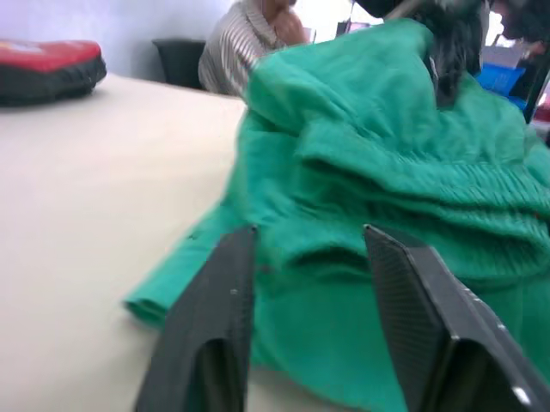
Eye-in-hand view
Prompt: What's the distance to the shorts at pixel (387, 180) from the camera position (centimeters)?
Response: 11.7cm

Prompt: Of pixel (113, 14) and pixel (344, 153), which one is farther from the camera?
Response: Pixel (113, 14)

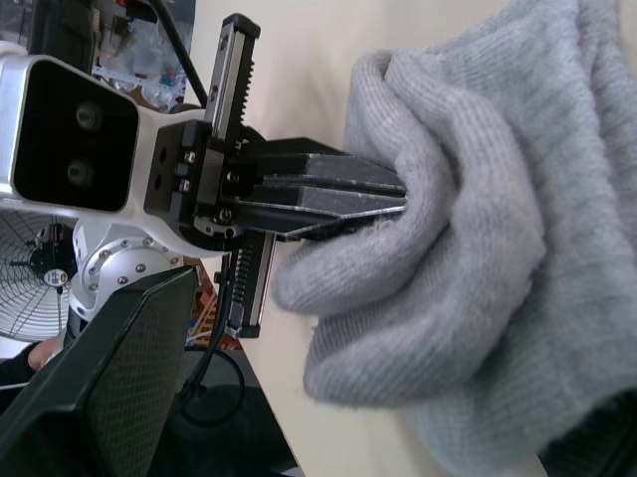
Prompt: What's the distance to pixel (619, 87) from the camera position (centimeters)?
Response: 6.3cm

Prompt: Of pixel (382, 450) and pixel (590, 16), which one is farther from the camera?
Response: Pixel (382, 450)

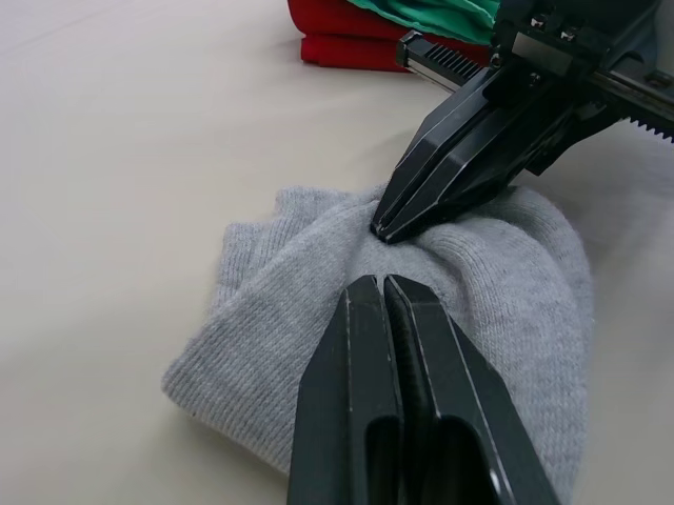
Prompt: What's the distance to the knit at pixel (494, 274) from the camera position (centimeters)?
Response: 10.2cm

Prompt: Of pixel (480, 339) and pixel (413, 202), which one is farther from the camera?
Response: Pixel (413, 202)

